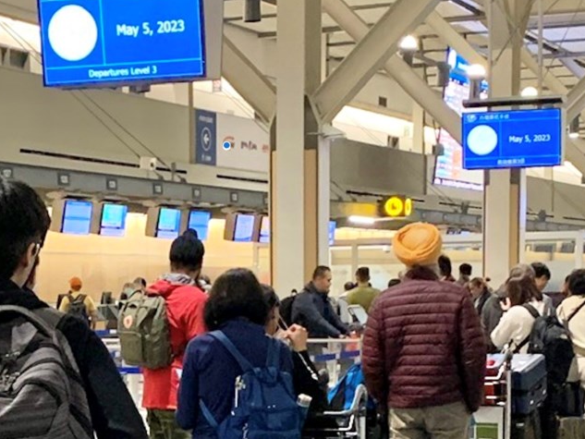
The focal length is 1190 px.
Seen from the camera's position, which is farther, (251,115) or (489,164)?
(251,115)

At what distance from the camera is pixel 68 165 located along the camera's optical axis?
14.9 m

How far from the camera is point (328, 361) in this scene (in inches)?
466

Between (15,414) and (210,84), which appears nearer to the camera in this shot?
(15,414)

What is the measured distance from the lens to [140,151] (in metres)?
16.3

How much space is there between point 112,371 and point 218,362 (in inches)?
83.5

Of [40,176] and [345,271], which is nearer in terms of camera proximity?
[40,176]

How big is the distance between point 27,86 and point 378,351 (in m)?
9.49

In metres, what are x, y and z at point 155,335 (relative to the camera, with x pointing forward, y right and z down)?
(5.81, -0.67, 0.57)

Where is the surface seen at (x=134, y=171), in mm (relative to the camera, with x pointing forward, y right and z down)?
(16132, -2149, -653)

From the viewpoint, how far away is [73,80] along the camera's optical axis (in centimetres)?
858

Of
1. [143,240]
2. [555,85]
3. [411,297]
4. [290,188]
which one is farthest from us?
[555,85]

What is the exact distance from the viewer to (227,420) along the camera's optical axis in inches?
175

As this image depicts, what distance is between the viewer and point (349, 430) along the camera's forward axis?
5.44 metres

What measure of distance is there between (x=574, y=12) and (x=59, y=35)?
15.8m

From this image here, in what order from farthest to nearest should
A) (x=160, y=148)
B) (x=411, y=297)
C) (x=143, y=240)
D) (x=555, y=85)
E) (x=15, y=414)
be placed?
(x=555, y=85), (x=143, y=240), (x=160, y=148), (x=411, y=297), (x=15, y=414)

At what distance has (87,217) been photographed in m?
16.1

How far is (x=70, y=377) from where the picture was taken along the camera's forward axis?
2.30 m

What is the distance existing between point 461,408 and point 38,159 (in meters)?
9.63

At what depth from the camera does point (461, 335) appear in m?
5.63

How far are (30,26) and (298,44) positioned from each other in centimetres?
860

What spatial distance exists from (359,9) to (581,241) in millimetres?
6482

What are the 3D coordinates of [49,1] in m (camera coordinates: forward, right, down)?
(8.59, -1.75, -1.57)
